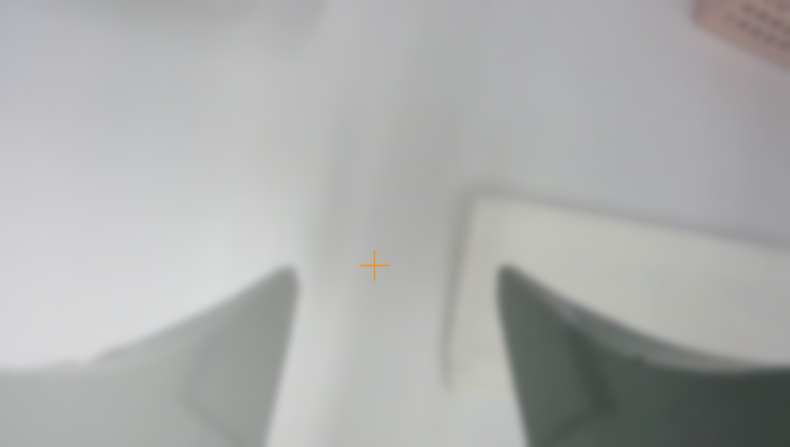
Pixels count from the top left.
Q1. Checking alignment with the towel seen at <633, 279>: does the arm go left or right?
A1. right

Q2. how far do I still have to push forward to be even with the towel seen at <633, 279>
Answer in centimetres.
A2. 9.9 cm

